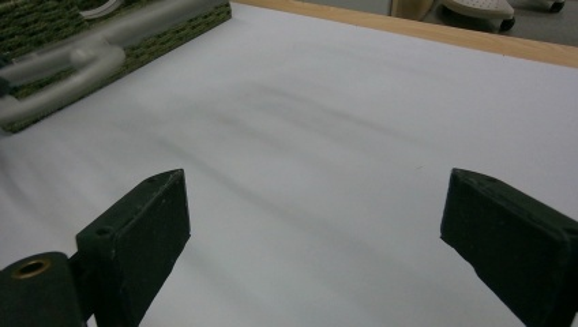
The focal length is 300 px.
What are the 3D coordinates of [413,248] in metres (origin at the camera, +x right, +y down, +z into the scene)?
(0.089, 0.060, 0.208)

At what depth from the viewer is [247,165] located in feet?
0.92

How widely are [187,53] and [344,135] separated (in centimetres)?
29.7

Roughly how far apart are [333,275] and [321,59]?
29.1cm

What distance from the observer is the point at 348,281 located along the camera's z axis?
0.20 metres

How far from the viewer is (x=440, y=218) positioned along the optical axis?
221 mm

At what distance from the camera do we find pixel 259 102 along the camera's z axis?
34.6 cm

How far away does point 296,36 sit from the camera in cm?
44.8

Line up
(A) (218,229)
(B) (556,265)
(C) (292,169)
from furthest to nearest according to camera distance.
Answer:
(C) (292,169) → (A) (218,229) → (B) (556,265)

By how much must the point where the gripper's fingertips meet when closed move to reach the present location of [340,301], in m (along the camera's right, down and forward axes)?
(0.025, 0.081, 0.078)

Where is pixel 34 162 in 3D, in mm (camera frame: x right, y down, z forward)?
(-275, -2, 318)

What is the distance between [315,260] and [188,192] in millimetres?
130

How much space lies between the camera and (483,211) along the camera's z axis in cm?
7.8

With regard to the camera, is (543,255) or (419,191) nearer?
(543,255)

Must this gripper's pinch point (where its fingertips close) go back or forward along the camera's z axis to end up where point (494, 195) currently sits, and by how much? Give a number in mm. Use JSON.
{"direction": "back", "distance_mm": 37}

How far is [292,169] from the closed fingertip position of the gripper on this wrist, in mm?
159

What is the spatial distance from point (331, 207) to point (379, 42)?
278 mm

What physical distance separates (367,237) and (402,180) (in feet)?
0.21

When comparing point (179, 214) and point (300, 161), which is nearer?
point (179, 214)

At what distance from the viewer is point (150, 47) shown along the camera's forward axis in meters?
0.44

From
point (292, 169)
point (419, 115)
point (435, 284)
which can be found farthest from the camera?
point (419, 115)

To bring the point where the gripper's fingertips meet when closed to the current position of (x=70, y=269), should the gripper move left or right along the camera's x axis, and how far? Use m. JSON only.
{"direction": "left", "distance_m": 0.052}

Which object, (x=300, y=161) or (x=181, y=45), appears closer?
(x=300, y=161)

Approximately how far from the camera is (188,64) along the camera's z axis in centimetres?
42.8

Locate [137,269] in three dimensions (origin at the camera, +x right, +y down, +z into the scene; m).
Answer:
(-0.035, 0.024, 0.068)

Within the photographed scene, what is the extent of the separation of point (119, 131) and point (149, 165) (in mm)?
80

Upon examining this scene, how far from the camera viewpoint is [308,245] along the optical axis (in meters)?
0.22
